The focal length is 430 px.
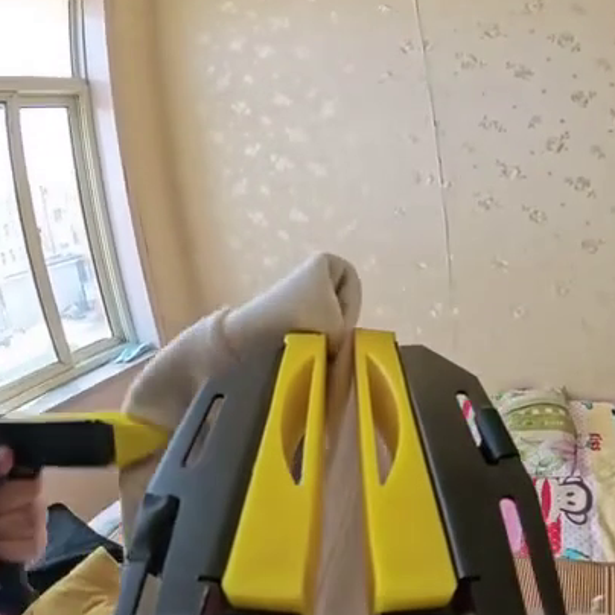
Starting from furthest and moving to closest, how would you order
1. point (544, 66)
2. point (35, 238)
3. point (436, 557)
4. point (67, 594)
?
point (35, 238) > point (544, 66) > point (67, 594) > point (436, 557)

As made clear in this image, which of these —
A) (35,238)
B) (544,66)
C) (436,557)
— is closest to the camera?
(436,557)

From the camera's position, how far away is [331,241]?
1568 millimetres

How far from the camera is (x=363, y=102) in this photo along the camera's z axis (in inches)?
53.79

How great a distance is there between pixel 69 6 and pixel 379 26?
1.464 meters

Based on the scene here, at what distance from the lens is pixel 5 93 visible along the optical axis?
137.3 centimetres

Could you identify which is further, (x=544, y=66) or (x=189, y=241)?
(x=189, y=241)

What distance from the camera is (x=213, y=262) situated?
1.887m

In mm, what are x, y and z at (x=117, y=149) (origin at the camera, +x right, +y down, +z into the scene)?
(-802, -668, 1660)

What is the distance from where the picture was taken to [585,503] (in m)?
0.828

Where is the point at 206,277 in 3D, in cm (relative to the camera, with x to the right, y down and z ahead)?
(-46.3, -13.8, 193.1)

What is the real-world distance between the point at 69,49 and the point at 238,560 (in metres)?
2.263

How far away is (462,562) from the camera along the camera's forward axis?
0.189ft

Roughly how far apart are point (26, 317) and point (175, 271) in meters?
0.686

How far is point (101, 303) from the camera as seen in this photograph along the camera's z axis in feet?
6.113

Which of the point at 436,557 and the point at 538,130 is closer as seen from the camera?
the point at 436,557

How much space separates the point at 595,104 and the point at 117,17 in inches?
74.37

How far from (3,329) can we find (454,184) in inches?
68.29

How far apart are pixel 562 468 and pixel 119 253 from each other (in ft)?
6.158

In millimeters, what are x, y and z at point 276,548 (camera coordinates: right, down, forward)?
(-6, 39, 63)

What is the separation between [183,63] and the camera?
5.532 feet

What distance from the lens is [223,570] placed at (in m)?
0.060
